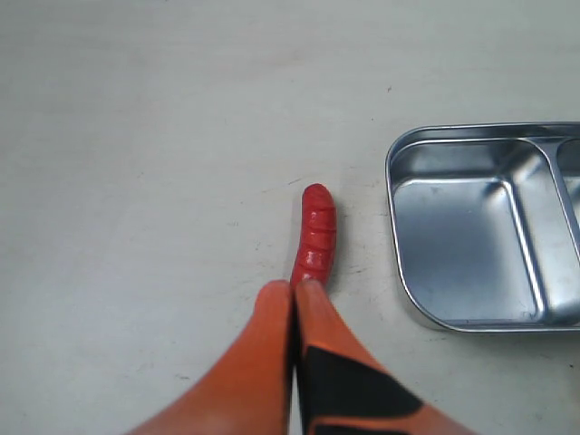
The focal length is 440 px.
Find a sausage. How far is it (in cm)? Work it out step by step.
Pixel: (315, 236)
Edges: (301, 232), (336, 237)
Size in pixels = √((336 − 301)² + (237 − 232)²) = 35 px
True size ≈ 2.7 cm
Distance from the camera = focal length × true size / size in pixels = 440 × 2.7 / 35 = 33.9 cm
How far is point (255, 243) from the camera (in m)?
0.36
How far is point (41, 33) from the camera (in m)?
0.46
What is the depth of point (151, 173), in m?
0.39
